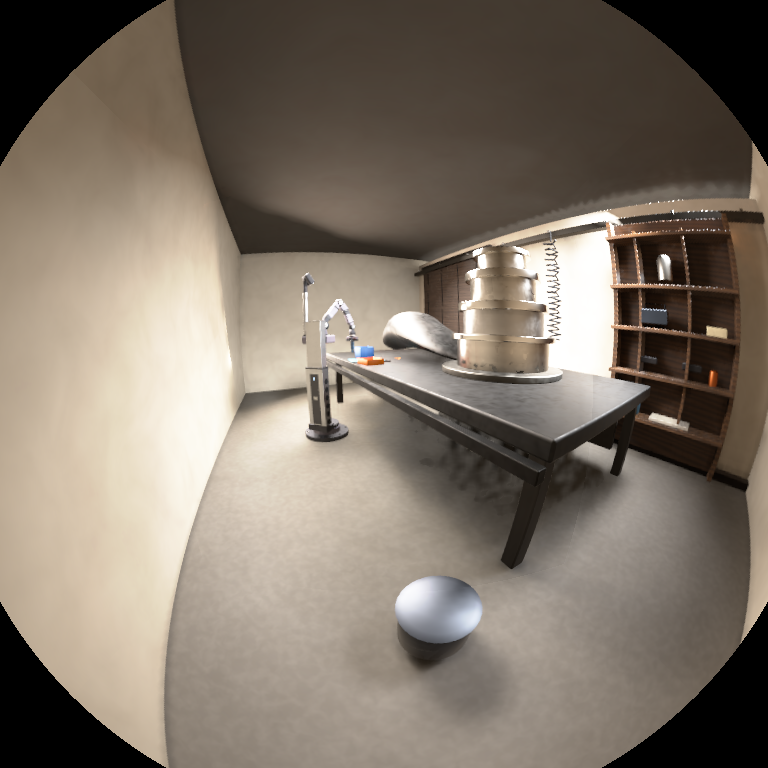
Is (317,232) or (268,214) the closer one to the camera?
(268,214)

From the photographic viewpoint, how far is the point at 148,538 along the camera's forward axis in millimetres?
691

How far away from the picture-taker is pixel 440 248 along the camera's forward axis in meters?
4.808

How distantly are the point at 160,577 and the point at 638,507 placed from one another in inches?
110.99

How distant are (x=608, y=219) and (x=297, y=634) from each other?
4227 millimetres

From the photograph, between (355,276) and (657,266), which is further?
(355,276)

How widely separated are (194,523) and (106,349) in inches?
47.47

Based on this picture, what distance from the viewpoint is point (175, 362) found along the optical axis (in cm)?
140.1

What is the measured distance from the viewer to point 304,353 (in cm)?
520.7

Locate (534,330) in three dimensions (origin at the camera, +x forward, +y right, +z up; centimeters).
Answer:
(163.4, 105.4, 37.5)

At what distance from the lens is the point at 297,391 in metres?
4.959

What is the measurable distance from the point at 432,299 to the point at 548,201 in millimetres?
3298

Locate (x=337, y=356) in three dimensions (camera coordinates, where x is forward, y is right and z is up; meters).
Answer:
(3.441, -0.610, 0.361)

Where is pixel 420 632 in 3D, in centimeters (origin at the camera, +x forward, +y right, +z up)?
(56.1, 11.3, -76.7)

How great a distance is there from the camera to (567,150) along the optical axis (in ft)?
4.112

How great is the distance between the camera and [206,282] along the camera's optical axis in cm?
213.0

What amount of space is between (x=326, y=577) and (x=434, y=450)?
5.306ft

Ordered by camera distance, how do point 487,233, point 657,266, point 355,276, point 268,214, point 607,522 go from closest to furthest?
point 607,522 → point 657,266 → point 268,214 → point 487,233 → point 355,276

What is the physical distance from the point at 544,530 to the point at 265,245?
541.1 cm

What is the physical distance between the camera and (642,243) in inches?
56.99

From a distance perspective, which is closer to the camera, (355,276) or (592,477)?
(592,477)

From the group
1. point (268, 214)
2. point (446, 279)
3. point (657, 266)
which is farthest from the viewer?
point (446, 279)

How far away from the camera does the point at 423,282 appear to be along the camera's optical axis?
18.826 ft
